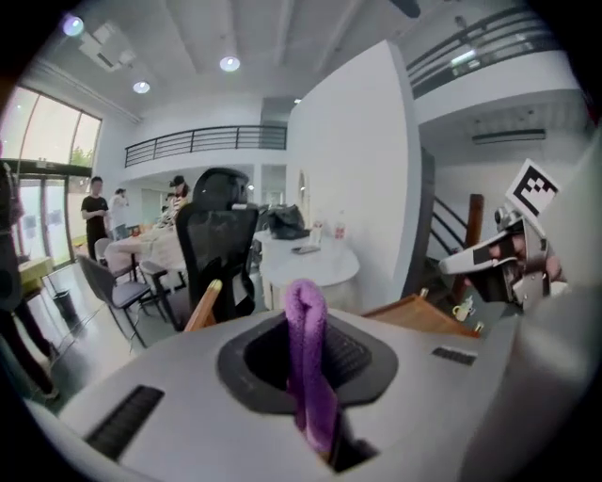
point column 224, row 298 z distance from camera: 61.3 centimetres
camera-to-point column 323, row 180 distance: 130.2 centimetres
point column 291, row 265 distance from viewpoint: 52.3 centimetres
